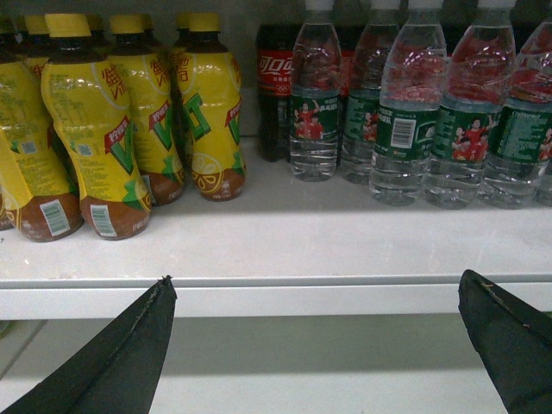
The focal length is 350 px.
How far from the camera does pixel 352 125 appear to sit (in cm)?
43.9

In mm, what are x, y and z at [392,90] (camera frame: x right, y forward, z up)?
(113, 356, 131)

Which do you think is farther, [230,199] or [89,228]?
[230,199]

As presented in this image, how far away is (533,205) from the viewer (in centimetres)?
41.2

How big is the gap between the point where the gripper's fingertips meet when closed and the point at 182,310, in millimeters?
235

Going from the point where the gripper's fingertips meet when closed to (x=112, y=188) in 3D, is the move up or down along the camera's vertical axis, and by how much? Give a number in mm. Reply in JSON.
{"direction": "up", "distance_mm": 48}

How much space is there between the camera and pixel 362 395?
1.551 feet

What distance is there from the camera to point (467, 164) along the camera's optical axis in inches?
14.70

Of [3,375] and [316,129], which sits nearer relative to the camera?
[316,129]

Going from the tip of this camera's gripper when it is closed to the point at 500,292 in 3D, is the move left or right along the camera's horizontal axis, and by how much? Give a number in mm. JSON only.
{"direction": "right", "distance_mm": 46}

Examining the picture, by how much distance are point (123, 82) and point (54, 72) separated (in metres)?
0.053

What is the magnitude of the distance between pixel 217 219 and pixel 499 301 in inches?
13.11

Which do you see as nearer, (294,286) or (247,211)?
(294,286)

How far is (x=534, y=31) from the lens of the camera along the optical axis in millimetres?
339

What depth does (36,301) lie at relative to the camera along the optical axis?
300mm

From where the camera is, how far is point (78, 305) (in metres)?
0.303

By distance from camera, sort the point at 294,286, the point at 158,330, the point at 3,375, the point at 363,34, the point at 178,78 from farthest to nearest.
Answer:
the point at 3,375
the point at 363,34
the point at 178,78
the point at 294,286
the point at 158,330

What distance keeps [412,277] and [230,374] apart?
12.71 inches

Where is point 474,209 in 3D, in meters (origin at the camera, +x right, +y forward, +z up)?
(0.227, 0.408, 0.008)

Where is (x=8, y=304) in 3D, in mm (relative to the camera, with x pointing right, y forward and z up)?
(-239, 300, -78)

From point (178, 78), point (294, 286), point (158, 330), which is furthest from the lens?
point (178, 78)

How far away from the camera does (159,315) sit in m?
0.088

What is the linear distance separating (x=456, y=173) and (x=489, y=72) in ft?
0.349

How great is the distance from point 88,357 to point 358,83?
41.2 centimetres

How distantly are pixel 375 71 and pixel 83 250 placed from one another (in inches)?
14.43

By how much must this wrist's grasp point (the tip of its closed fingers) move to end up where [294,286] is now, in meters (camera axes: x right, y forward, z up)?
(0.001, 0.204, -0.040)

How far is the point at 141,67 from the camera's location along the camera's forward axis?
33.7cm
